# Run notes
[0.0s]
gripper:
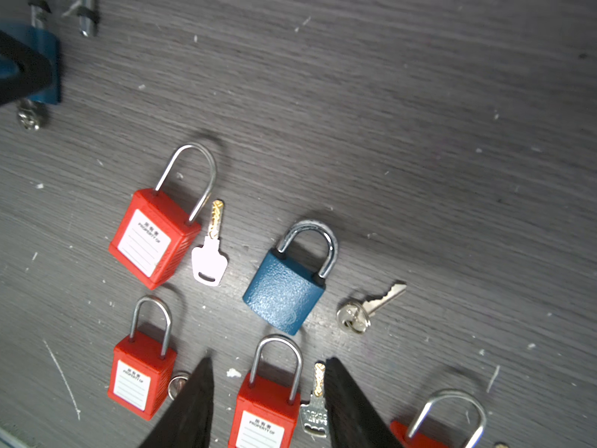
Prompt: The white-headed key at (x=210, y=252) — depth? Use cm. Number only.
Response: 16

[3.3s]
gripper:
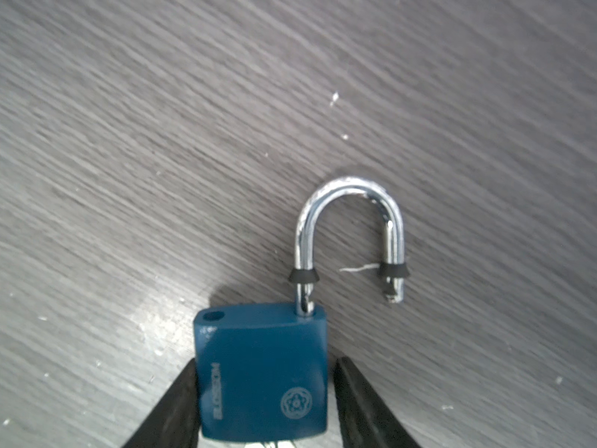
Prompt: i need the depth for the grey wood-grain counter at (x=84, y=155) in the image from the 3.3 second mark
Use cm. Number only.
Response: 8

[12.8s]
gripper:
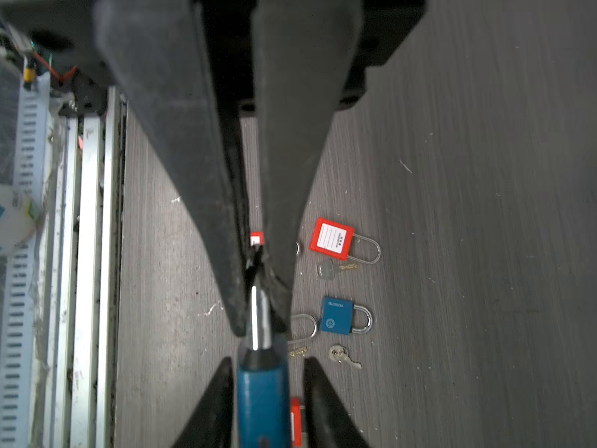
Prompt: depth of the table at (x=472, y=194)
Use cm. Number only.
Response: 36

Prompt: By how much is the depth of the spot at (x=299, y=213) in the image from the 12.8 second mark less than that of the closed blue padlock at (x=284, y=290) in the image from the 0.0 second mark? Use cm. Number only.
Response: 8

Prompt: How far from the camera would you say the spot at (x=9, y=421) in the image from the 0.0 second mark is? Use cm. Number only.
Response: 23

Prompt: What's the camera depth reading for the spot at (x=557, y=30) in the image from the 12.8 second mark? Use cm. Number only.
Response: 40

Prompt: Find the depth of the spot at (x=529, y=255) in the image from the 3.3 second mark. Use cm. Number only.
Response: 10

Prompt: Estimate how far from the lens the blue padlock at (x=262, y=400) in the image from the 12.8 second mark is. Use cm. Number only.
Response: 6

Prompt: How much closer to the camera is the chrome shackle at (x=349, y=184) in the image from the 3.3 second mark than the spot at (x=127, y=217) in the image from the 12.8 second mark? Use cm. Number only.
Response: 22

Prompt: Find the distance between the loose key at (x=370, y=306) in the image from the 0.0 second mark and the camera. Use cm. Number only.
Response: 15

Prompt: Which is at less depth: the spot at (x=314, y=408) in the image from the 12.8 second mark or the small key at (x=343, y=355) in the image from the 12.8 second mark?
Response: spot at (x=314, y=408) in the image from the 12.8 second mark

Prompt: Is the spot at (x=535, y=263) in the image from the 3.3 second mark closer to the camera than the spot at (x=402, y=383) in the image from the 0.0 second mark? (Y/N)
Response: Y.

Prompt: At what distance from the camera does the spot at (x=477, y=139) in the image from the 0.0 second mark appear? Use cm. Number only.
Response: 12

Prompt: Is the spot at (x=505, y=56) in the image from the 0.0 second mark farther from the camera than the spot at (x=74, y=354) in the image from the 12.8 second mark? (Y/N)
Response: N.

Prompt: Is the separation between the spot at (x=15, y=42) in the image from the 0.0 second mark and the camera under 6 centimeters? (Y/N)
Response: N.

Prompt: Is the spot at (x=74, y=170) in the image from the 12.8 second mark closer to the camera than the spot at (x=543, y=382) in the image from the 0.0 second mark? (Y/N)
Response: N.

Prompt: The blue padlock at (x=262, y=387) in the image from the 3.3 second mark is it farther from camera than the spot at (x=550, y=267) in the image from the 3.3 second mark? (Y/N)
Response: N.

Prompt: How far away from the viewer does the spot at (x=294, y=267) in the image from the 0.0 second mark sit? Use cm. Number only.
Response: 14

